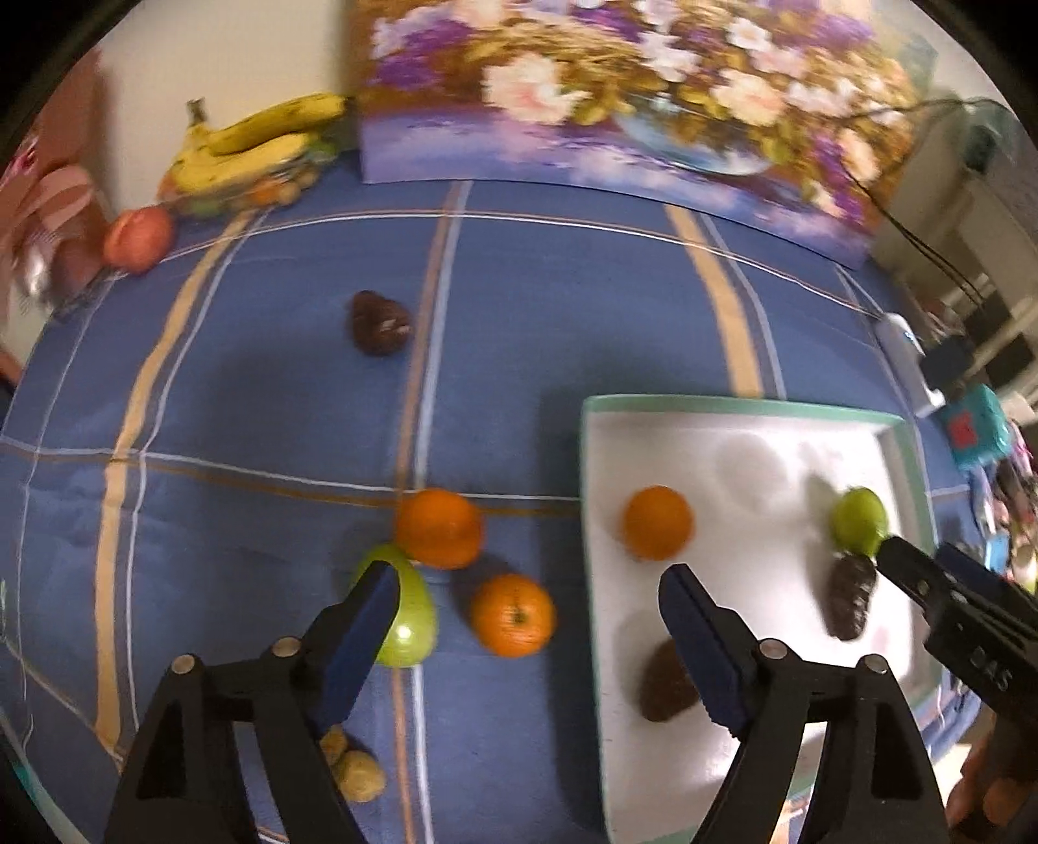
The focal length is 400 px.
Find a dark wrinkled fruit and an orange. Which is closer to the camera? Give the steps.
Dark wrinkled fruit: at (668, 693), depth ≈ 13.9 cm
Orange: at (657, 517), depth ≈ 16.4 cm
Depths: 13.9 < 16.4
Closer: dark wrinkled fruit
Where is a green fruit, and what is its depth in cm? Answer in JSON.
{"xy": [409, 643], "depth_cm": 13.7}
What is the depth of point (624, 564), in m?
0.182
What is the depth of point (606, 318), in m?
0.237
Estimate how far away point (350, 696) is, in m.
0.070
